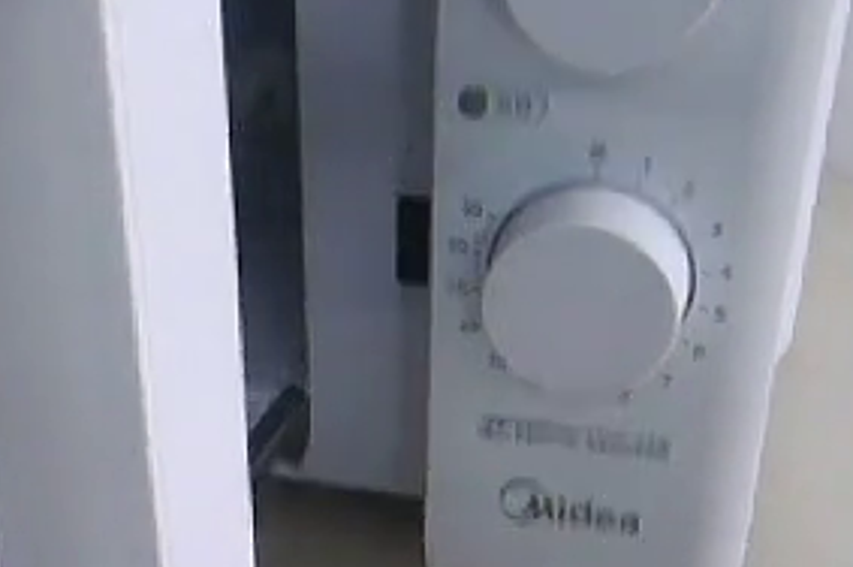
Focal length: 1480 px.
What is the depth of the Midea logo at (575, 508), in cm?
35.4
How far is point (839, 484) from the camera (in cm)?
45.0
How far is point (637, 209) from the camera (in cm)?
31.8
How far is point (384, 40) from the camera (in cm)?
34.8
